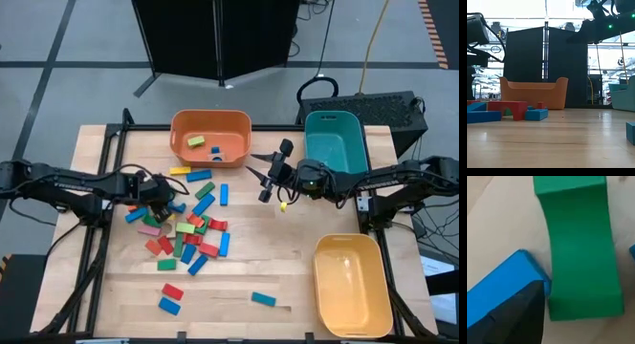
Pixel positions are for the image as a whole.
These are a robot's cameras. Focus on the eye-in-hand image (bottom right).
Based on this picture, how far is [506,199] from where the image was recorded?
14.0 centimetres

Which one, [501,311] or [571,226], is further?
[571,226]

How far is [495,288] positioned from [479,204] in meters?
0.048

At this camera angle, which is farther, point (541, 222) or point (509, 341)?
point (541, 222)

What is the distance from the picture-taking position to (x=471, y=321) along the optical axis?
125 mm

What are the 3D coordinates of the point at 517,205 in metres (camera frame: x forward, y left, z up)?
(0.139, 0.017, 0.028)

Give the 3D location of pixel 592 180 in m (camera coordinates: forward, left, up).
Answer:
(0.103, -0.016, 0.031)

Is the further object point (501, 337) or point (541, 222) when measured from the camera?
point (541, 222)

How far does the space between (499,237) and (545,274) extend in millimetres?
32

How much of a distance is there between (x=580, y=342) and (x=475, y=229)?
78 millimetres

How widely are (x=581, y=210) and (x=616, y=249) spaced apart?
0.101ft

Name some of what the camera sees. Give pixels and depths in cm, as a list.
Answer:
- green arched wooden block [579,241]: 11.4 cm

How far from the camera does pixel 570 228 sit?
11.4 cm

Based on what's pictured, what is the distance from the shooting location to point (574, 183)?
0.341 feet

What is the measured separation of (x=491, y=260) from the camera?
0.141 metres

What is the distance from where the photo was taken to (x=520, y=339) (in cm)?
7.5

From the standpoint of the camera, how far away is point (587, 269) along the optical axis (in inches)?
4.40

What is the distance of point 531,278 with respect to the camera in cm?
12.1
